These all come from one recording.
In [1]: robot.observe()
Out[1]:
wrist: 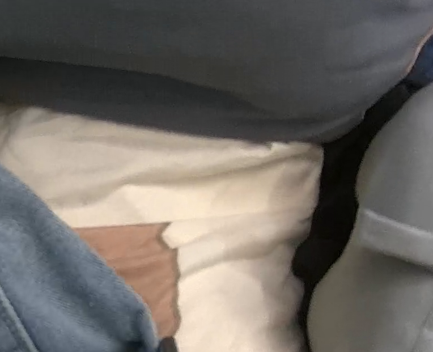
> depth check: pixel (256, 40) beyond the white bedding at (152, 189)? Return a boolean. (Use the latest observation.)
false
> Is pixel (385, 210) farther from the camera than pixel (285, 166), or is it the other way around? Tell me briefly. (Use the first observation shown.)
Pixel (285, 166) is farther.
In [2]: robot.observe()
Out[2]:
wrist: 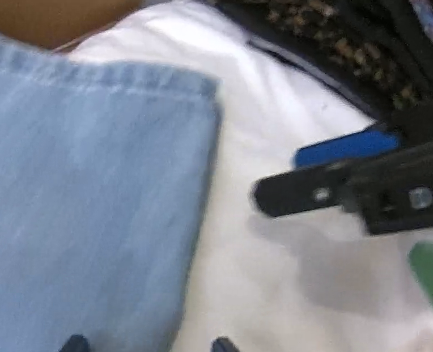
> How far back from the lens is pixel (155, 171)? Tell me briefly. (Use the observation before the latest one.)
19 cm.
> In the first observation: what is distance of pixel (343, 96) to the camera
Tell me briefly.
20 cm, roughly.
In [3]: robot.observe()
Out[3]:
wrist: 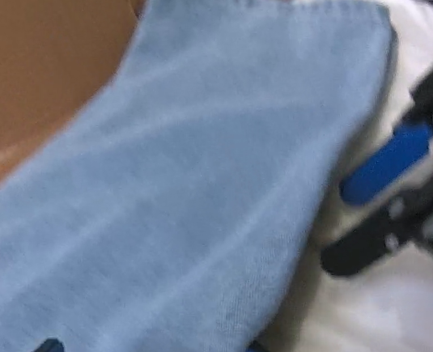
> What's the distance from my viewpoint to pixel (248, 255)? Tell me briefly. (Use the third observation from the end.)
The depth is 22 cm.
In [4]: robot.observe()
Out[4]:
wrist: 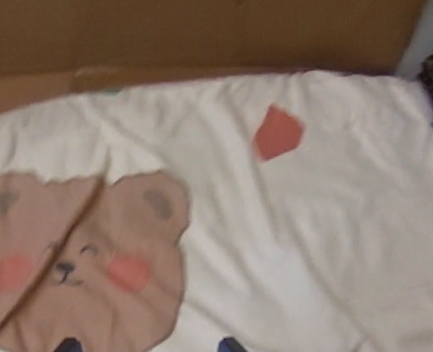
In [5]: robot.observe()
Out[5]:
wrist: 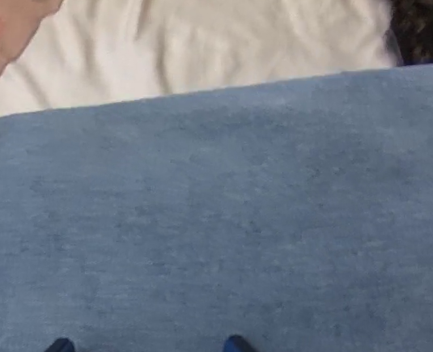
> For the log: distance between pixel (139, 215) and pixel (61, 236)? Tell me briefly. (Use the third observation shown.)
Estimated: 5 cm.
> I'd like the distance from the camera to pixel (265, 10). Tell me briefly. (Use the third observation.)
The camera is 34 cm from pixel (265, 10).
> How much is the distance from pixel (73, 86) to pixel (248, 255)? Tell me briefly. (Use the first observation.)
approx 13 cm
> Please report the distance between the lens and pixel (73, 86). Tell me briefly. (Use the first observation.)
17 cm.
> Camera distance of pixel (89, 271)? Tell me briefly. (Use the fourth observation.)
Depth: 33 cm.
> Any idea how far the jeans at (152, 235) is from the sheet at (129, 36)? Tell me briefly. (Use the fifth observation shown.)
roughly 23 cm
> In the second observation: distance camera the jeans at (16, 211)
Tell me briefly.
About 18 cm.
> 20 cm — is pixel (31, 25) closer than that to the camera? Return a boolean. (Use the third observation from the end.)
false
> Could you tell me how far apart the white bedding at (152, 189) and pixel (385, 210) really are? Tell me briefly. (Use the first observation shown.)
I get 12 cm.
